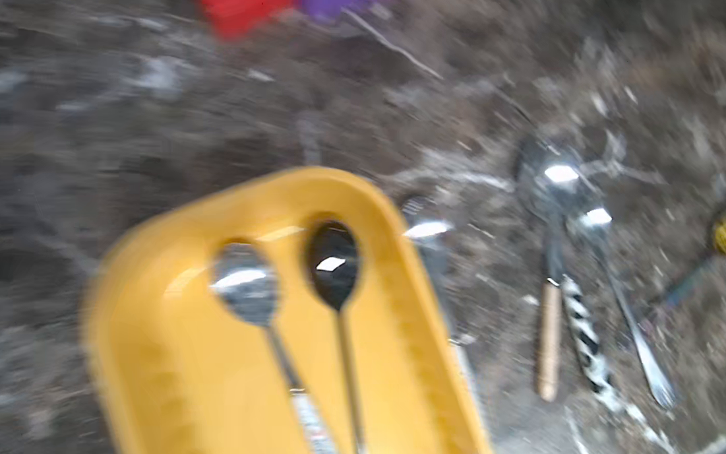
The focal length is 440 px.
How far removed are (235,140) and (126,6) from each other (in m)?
0.109

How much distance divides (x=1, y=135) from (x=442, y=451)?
0.334 m

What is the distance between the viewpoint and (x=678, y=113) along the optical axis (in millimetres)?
352

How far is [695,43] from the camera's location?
36.6 centimetres

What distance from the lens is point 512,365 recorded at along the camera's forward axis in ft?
0.991

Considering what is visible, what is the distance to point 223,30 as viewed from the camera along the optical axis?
314 millimetres

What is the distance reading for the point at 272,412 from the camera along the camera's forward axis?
0.280 meters

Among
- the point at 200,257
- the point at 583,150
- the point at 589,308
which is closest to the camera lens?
the point at 200,257

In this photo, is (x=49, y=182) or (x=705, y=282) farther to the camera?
(x=705, y=282)

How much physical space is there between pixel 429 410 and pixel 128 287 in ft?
0.629

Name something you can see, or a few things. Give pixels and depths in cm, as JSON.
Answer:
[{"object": "black spoon", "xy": [332, 264], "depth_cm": 28.0}, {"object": "silver spoon", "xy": [243, 281], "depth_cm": 27.9}, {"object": "yellow storage box", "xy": [193, 398], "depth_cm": 27.8}]

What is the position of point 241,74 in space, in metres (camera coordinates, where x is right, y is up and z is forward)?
(-0.081, 0.096, 0.322)

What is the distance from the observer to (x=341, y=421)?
0.284 m

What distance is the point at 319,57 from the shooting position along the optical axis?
33.0 centimetres

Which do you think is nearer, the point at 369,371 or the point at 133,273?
the point at 133,273

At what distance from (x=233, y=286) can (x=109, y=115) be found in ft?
0.437

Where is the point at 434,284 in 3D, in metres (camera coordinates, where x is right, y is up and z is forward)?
(0.052, -0.039, 0.308)

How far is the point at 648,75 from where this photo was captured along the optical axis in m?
0.356
